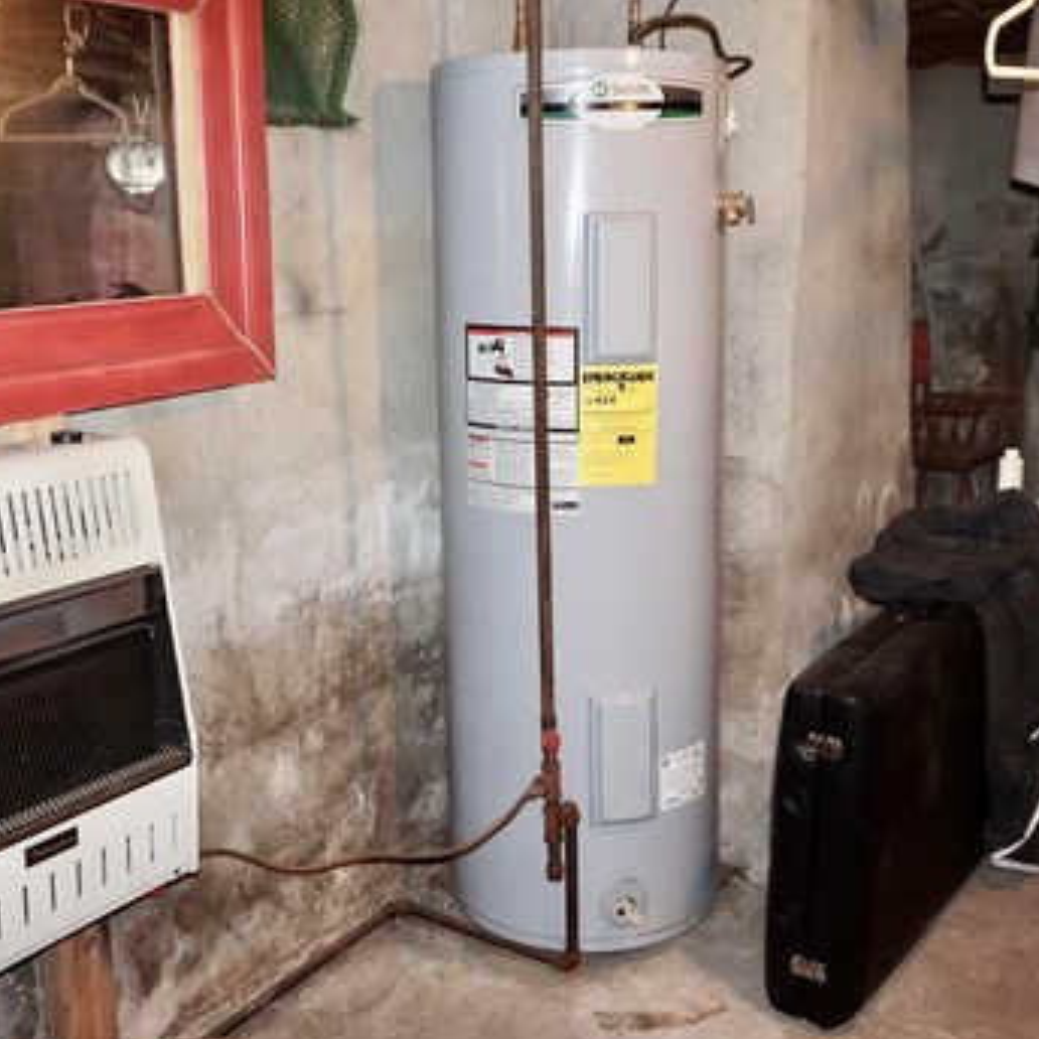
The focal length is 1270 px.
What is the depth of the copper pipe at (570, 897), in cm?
256.2
